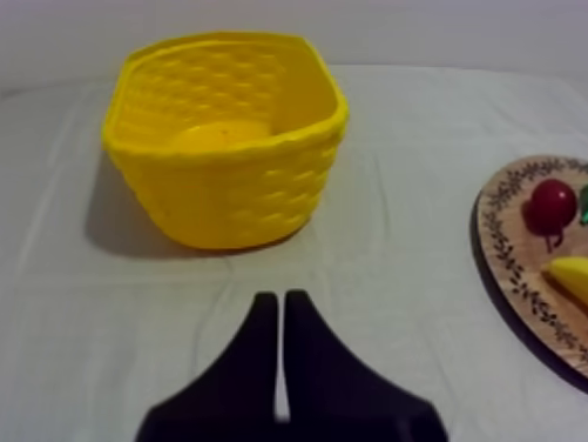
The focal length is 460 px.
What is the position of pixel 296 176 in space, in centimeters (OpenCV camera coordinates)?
(0.2, -3.3, 33.9)

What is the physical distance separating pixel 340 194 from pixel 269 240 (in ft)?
0.341

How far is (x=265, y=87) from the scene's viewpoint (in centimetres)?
49.5

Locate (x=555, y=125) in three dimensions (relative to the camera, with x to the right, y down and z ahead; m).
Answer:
(0.385, -0.140, 0.576)

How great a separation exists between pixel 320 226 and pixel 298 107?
13.1cm

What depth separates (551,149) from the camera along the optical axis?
1.723 ft

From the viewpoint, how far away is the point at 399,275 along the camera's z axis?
14.64 inches

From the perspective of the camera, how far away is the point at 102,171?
1.547 feet

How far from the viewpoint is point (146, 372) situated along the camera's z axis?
0.299 metres

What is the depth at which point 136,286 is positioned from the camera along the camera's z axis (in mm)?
357

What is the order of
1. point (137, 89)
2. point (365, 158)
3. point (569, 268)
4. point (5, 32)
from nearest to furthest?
1. point (569, 268)
2. point (137, 89)
3. point (365, 158)
4. point (5, 32)

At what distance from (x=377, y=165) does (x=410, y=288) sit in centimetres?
17.2

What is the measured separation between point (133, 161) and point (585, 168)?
50.8 centimetres

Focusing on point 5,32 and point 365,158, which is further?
point 5,32

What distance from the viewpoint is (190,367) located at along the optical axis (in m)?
0.303

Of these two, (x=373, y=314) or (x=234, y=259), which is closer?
(x=373, y=314)

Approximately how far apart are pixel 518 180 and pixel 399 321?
0.773ft

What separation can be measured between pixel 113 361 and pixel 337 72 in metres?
0.522

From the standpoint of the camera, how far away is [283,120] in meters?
0.499

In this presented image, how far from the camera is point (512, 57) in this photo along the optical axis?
2.233ft

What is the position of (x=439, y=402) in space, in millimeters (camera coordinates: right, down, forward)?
(101, 124, 283)

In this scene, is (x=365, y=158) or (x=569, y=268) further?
(x=365, y=158)

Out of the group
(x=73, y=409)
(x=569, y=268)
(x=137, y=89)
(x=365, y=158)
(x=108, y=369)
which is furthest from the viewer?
(x=365, y=158)
